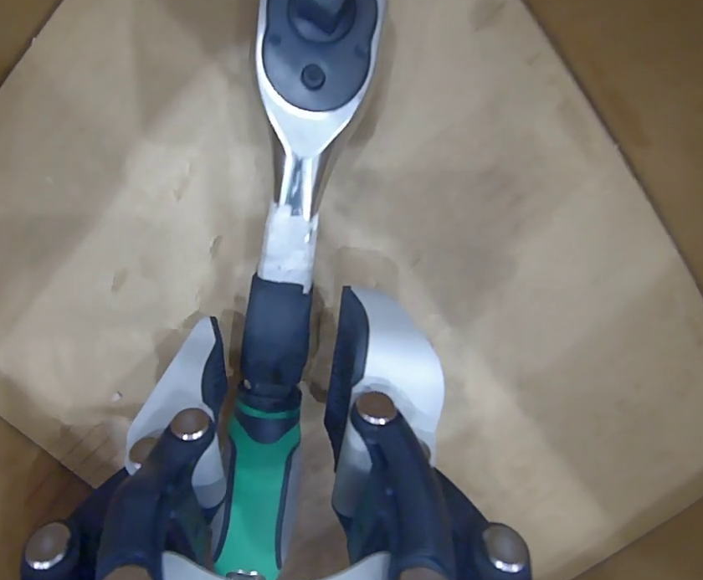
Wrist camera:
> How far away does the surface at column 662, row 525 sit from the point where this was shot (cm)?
17.6
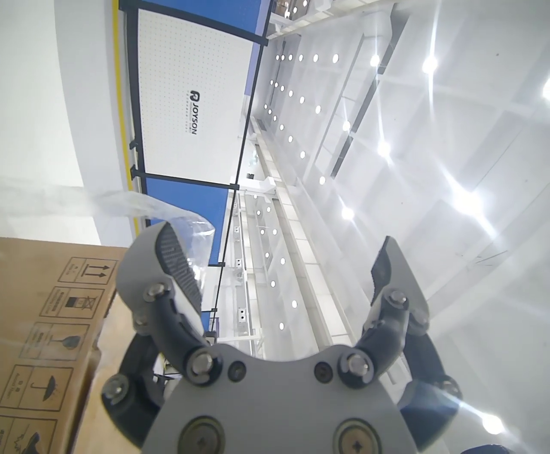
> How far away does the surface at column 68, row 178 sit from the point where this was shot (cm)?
34.5
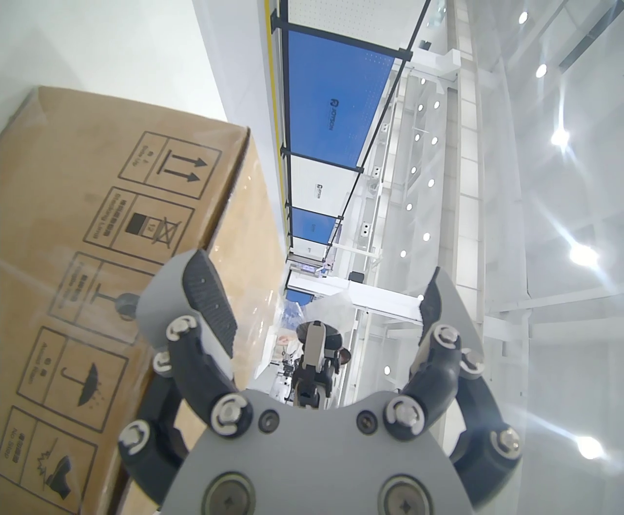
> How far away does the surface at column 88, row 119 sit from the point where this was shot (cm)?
11.8
